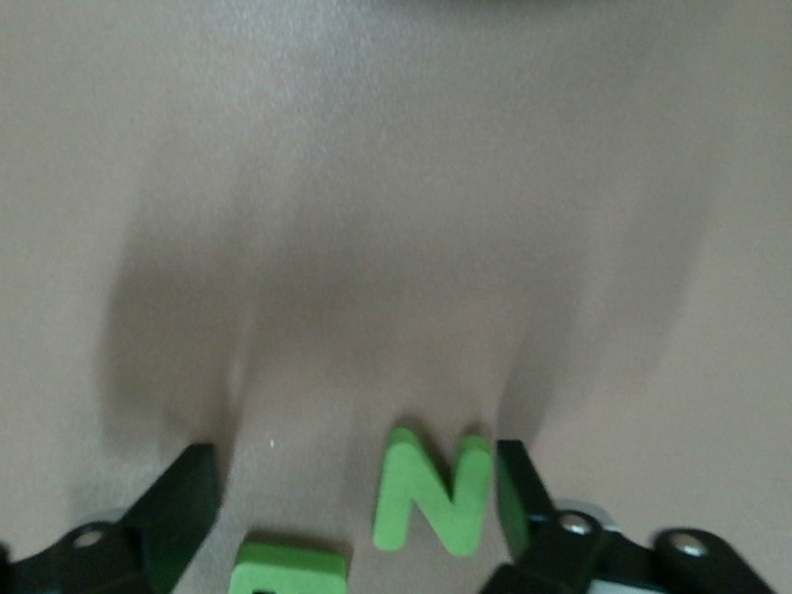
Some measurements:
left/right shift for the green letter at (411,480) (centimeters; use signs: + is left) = -1.6
